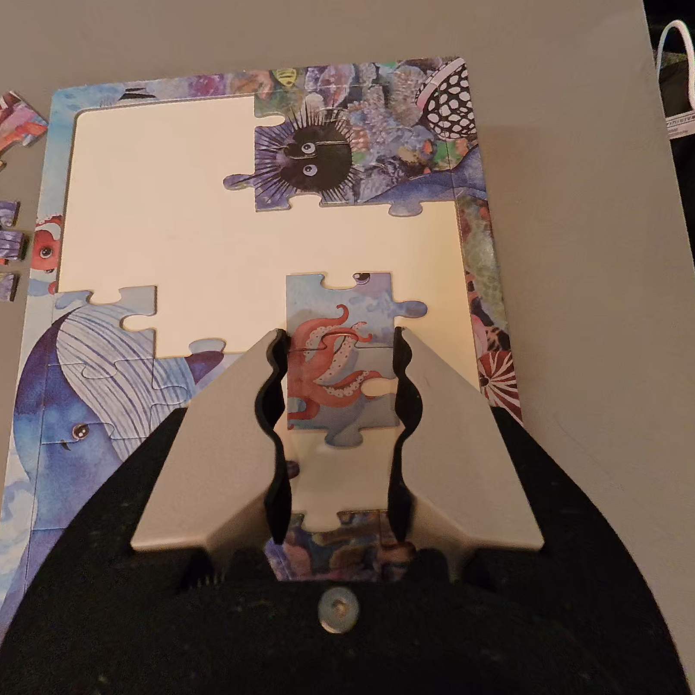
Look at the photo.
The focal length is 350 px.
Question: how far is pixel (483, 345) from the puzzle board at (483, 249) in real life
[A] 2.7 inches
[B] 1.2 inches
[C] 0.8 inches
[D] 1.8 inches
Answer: [D]

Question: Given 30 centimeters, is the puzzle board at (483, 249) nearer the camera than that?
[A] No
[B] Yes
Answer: [B]

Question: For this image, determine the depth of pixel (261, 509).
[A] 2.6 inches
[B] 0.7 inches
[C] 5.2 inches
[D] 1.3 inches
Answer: [A]

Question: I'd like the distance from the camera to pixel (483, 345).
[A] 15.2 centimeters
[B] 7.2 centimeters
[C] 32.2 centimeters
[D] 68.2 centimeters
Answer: [A]

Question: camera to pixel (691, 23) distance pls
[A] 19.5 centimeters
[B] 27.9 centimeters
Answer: [B]

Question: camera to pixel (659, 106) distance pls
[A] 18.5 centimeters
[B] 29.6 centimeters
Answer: [A]

